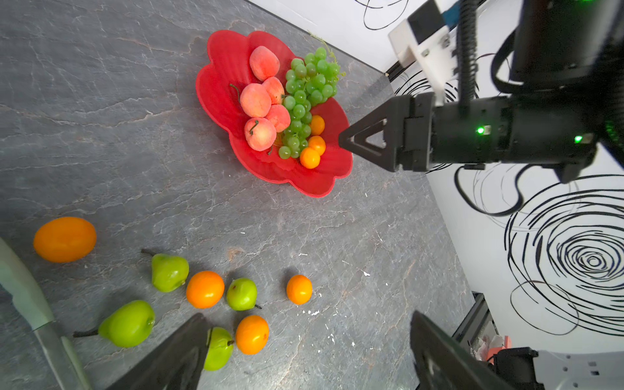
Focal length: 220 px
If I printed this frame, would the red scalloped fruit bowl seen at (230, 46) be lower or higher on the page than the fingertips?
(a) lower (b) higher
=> (b) higher
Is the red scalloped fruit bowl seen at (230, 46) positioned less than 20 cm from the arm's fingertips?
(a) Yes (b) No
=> (b) No
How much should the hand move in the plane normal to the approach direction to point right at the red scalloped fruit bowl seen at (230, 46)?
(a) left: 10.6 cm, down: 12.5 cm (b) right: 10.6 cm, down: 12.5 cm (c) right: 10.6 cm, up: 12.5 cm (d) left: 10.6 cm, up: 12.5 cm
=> (d) left: 10.6 cm, up: 12.5 cm
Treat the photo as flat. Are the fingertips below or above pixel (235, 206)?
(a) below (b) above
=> (a) below
